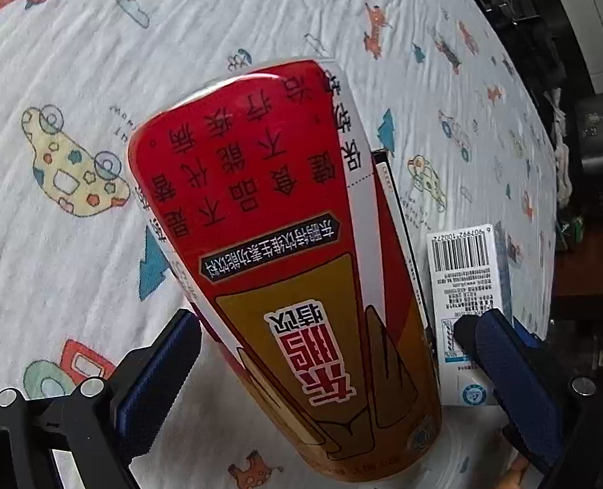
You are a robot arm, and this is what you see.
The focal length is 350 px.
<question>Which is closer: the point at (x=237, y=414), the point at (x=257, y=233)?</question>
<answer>The point at (x=257, y=233).</answer>
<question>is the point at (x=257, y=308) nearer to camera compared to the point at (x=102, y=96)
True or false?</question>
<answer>True.</answer>
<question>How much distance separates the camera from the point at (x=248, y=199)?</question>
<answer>Roughly 76 millimeters.</answer>
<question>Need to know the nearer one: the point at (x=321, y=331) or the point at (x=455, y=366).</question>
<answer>The point at (x=321, y=331).</answer>
